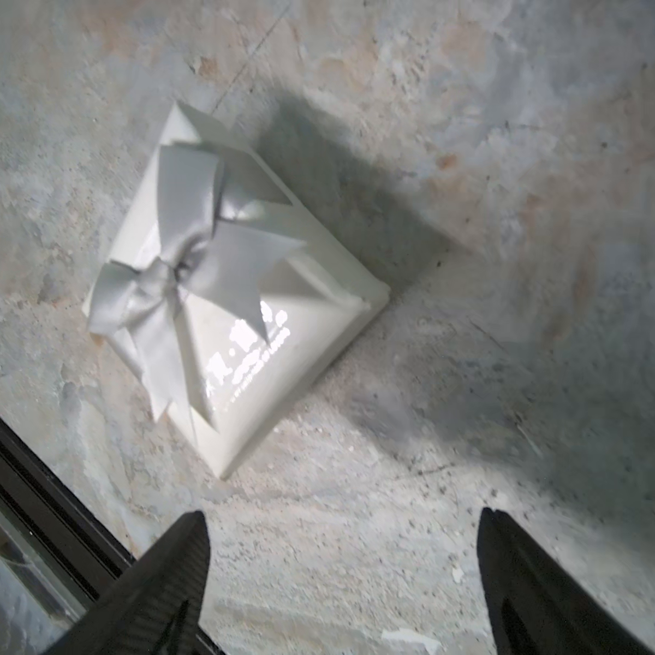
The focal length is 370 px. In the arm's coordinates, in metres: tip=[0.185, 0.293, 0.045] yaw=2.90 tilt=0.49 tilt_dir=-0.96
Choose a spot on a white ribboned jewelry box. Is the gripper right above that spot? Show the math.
White ribboned jewelry box: pixel (247, 376)
Where the gripper would land: (379, 459)
Error right in the image: about -0.026 m
Error up in the image: about 0.036 m
Image right, in the arm's axes = (cos(yaw), sin(yaw)) = (cos(2.90), sin(2.90)) = (-0.971, 0.239)
Image up, in the arm's axes = (-sin(yaw), cos(yaw)) = (-0.239, -0.971)
Move = error right * image right + error up * image up = -0.026 * (-0.971, 0.239) + 0.036 * (-0.239, -0.971) = (0.017, -0.041) m
Goal = tip + move = (0.185, 0.293) + (0.017, -0.041) = (0.202, 0.252) m
Distance to move = sqrt(0.017^2 + (-0.041)^2) = 0.044 m
Lined up (within 0.02 m)? 0.044 >= 0.02, so no
